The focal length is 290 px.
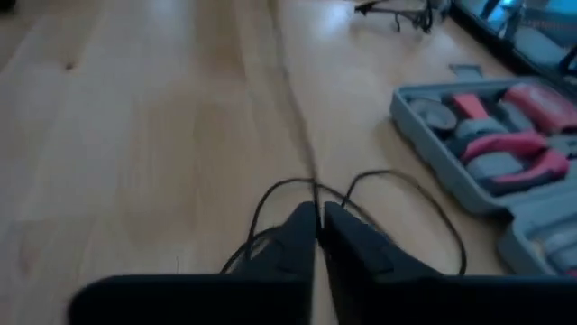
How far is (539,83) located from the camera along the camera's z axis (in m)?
0.30

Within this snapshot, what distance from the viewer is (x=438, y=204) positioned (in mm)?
202

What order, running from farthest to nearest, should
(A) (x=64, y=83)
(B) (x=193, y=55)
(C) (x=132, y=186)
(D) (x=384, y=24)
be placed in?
1. (D) (x=384, y=24)
2. (B) (x=193, y=55)
3. (A) (x=64, y=83)
4. (C) (x=132, y=186)

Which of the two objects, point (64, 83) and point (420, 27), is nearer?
point (64, 83)

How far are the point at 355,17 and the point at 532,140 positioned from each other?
256mm

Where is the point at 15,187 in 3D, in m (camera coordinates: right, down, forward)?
(-0.146, 0.012, 0.153)

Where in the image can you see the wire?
[315,188]

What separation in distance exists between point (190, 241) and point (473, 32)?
1.563 ft

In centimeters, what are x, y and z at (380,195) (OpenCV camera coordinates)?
(6.1, 2.1, 19.8)

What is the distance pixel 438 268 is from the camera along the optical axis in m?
0.17

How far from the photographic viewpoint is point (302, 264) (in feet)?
0.20

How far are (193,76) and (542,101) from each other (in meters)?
0.32

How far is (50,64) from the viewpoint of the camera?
21.7cm

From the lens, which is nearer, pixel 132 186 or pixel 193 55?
pixel 132 186

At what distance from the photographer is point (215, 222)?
0.16 m

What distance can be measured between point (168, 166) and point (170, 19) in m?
0.19

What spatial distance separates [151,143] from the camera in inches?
7.45

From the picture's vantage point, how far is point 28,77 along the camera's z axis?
20.5 centimetres
